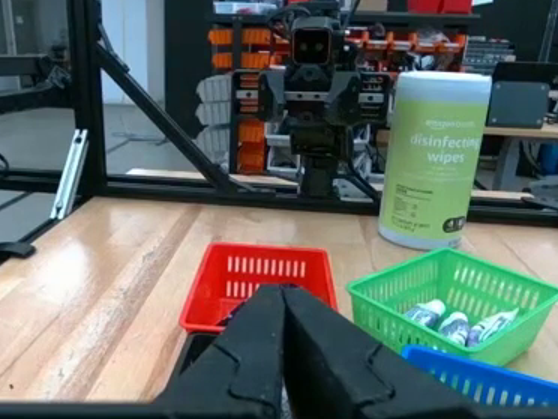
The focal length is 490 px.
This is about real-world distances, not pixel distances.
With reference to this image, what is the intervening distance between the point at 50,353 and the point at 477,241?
1.842 feet

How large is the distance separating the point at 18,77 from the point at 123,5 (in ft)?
13.32

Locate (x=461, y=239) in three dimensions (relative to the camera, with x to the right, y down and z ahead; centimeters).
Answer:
(24.9, 4.2, 69.9)

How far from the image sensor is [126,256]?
22.63 inches

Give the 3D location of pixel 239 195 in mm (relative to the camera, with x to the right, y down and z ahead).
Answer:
(-66, -21, 791)

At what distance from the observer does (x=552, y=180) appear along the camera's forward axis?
11.940 feet

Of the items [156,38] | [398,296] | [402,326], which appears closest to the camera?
[402,326]

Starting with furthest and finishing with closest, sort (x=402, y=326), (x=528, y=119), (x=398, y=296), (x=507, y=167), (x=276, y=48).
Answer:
(x=507, y=167)
(x=276, y=48)
(x=528, y=119)
(x=398, y=296)
(x=402, y=326)

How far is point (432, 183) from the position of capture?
61.5cm

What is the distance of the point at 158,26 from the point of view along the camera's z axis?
182.93 inches

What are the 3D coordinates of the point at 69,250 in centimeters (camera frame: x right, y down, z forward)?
(-25.9, 5.0, 57.7)

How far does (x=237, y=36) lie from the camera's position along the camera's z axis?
9.204 ft

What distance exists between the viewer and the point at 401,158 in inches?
24.66

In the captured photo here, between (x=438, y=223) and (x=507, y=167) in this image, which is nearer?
(x=438, y=223)

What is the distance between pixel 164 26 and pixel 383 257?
448.4 cm

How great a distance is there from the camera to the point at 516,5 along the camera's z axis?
4695 millimetres

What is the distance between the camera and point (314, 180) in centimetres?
76.8

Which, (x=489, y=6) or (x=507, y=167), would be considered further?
(x=489, y=6)

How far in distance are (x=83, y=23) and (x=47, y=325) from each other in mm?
483

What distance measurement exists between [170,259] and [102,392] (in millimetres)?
242

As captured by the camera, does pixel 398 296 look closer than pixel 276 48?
Yes

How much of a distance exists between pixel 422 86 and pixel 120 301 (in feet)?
1.37

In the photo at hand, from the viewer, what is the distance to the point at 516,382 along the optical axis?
0.30 meters
